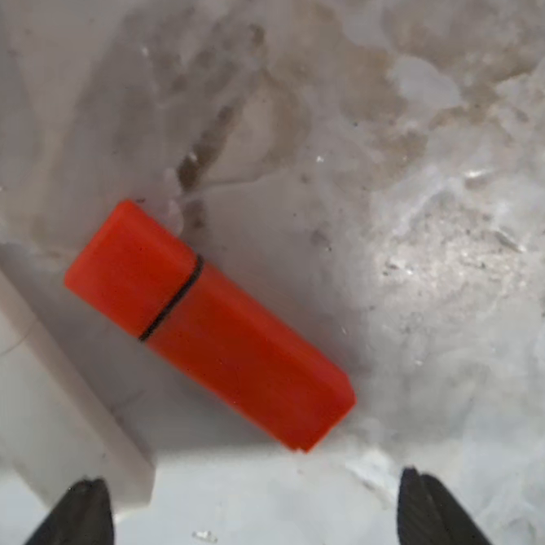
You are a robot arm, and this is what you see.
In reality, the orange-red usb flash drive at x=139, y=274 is 1.7 centimetres wide.
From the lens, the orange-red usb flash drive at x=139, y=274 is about 9.1 centimetres away.
